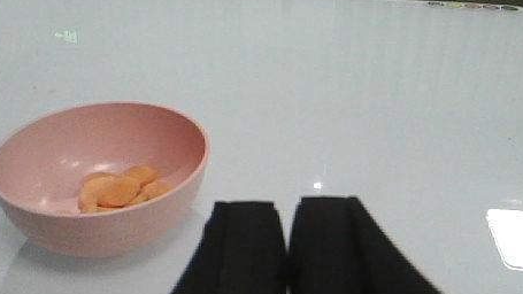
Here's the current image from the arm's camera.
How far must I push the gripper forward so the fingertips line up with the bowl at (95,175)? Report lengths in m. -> around 0.252 m
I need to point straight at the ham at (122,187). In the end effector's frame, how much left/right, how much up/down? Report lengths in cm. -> left: 10.7 cm, down: 12.8 cm
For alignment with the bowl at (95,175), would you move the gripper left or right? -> left
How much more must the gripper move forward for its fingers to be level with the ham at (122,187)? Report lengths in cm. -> around 23.6 cm
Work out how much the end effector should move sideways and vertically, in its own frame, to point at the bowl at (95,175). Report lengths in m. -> left: 0.130 m, down: 0.127 m
